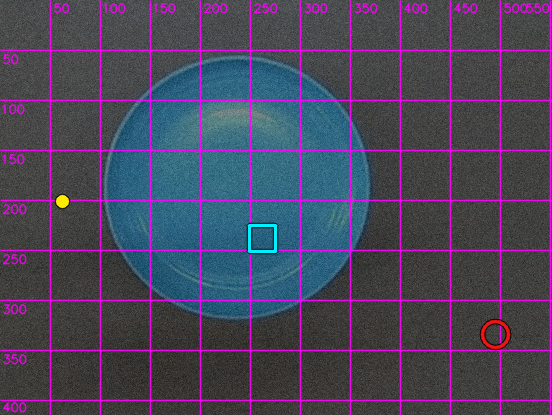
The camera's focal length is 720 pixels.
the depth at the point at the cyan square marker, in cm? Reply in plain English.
I'd say 55.8 cm.
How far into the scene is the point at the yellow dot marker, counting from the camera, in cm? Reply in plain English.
That's 54.7 cm.
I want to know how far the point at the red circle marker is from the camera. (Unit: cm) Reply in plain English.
Roughly 59.4 cm from the viewpoint.
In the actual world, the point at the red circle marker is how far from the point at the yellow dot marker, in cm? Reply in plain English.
It comes to 36.1 cm.
